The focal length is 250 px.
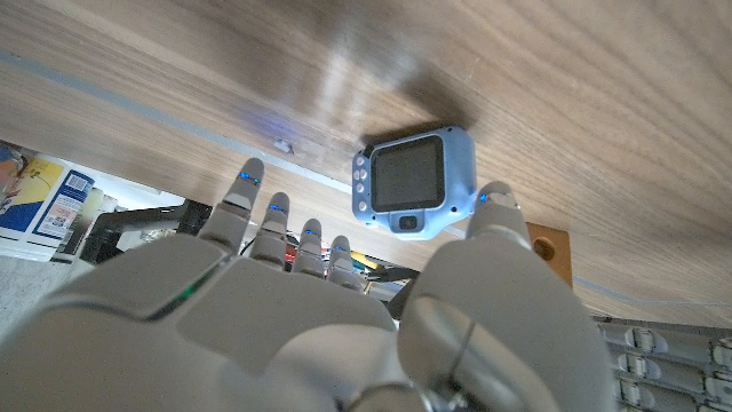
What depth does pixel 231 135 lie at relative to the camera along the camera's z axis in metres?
0.216

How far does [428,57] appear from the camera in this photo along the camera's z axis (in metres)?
0.117

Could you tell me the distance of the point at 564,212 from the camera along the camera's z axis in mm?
218

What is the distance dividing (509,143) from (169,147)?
1.013ft

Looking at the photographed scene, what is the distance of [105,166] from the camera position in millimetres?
362

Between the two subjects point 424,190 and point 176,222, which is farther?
point 176,222

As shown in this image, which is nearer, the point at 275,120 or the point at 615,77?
the point at 615,77

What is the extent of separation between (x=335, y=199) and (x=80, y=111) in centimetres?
24.6

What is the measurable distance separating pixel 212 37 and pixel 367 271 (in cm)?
74.9

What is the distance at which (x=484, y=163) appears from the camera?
0.585ft

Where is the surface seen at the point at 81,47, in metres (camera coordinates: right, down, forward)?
(-0.174, -0.095, 0.158)

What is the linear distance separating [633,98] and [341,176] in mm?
191

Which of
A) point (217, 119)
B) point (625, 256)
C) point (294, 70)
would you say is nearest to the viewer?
point (294, 70)

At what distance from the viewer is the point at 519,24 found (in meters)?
0.098

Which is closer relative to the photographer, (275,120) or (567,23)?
(567,23)

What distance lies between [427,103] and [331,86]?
0.055 metres

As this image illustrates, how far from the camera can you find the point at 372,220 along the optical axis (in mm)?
170

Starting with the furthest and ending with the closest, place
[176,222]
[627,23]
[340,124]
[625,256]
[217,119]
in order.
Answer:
[176,222]
[625,256]
[217,119]
[340,124]
[627,23]

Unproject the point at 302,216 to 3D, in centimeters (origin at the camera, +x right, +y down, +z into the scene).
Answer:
(-8.9, 0.6, 38.6)

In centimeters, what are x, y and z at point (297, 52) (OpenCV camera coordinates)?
(-3.2, -7.5, 12.9)

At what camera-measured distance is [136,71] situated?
0.167 meters

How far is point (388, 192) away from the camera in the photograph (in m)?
0.161

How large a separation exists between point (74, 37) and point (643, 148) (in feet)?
1.088
